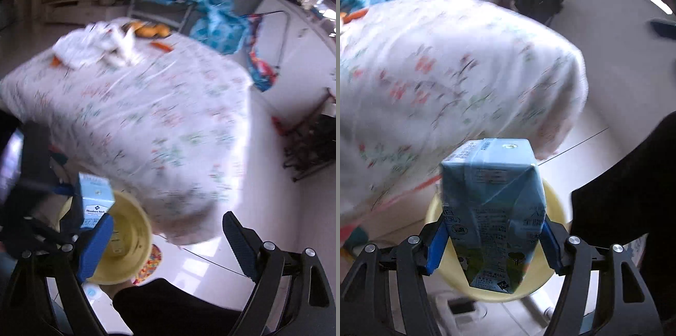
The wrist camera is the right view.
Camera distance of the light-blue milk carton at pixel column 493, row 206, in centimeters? 7.3cm
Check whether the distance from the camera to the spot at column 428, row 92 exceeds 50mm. yes
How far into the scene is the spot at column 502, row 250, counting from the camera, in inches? 3.4in
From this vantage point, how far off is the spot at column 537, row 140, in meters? 0.222m
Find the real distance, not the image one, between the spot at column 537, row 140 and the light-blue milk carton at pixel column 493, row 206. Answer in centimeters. 16.7cm
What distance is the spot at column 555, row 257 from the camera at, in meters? 0.066m
